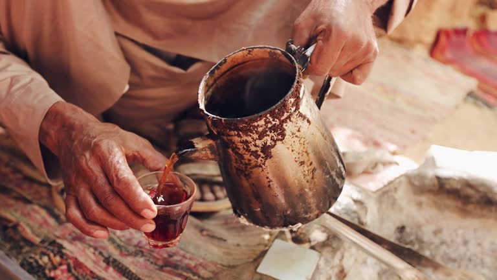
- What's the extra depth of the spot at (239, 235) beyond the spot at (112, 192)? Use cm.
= 19.1
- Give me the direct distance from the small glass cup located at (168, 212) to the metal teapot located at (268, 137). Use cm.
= 13.0
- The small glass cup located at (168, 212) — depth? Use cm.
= 67.5
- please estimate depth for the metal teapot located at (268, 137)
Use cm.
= 60.5
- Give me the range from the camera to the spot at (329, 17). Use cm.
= 66.8
